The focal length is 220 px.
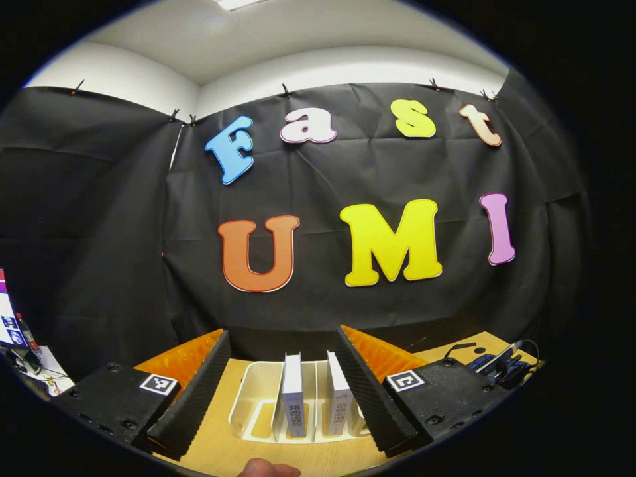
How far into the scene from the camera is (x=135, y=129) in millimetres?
482

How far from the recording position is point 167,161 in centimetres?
67.1

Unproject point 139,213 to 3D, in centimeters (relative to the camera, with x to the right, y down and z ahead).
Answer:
(-64.3, -11.0, 55.8)

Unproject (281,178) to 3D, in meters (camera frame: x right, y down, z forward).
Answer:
(-0.117, -0.232, 0.680)

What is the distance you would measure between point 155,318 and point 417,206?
1045 millimetres

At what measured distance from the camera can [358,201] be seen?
0.636 meters

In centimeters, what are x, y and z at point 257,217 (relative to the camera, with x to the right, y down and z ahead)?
(-20.2, -8.1, 68.1)

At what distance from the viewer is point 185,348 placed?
0.094 meters

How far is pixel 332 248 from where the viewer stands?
25.41 inches

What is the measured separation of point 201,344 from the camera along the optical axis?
10.5 centimetres

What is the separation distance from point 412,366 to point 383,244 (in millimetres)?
563

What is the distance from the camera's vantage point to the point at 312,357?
0.630m

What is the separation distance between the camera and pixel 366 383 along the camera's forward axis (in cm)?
7.8

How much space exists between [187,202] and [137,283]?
40.5 centimetres

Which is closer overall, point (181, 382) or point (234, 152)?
point (181, 382)

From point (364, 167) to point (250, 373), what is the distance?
0.729 m

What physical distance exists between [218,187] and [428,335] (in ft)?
3.270

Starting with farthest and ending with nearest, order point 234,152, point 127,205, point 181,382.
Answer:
point 234,152 > point 127,205 > point 181,382

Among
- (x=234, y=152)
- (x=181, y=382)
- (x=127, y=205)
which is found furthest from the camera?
(x=234, y=152)

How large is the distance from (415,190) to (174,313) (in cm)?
103.1

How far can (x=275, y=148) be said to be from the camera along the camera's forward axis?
688 mm

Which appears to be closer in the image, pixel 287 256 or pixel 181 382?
pixel 181 382
